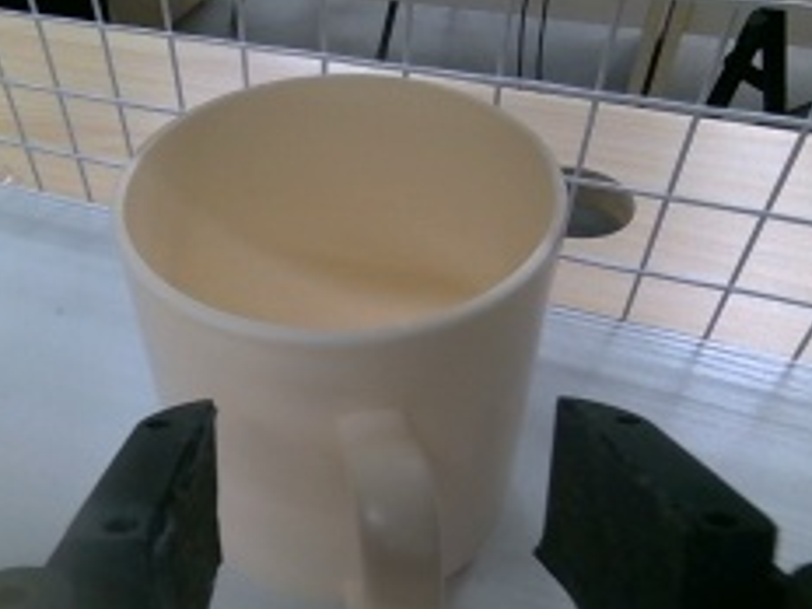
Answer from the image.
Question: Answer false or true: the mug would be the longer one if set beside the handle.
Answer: True.

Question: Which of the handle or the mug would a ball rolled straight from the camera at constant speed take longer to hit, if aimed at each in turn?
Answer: The mug.

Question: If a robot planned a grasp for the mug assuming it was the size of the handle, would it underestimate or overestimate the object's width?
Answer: Underestimate.

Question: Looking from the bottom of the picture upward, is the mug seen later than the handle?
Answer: Yes.

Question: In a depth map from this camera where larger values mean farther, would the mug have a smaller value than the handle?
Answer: No.

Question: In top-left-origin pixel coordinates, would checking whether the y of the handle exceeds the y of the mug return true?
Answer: Yes.

